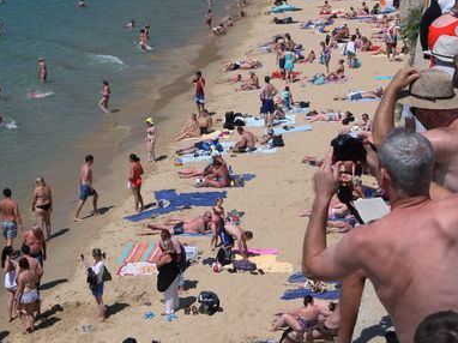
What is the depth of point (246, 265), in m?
12.67
